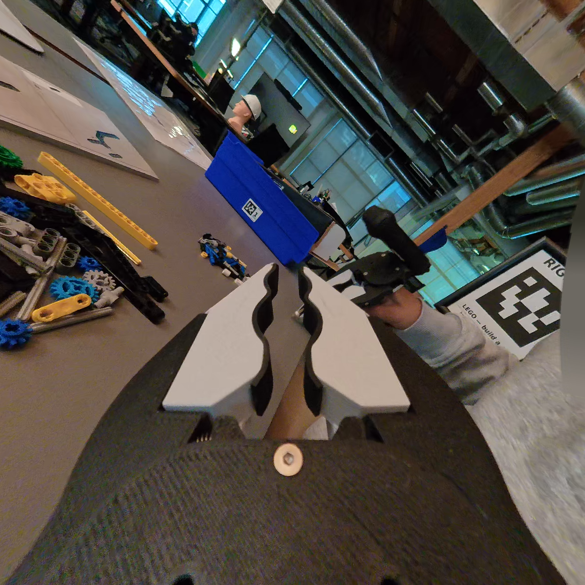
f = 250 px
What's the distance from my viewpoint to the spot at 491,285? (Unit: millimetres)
675

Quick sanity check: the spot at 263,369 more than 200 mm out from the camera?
nope

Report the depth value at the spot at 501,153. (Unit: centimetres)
303.5

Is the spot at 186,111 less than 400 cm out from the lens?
nope

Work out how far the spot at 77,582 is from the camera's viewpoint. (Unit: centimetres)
3.6

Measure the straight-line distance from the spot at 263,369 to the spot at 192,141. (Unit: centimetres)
77.5

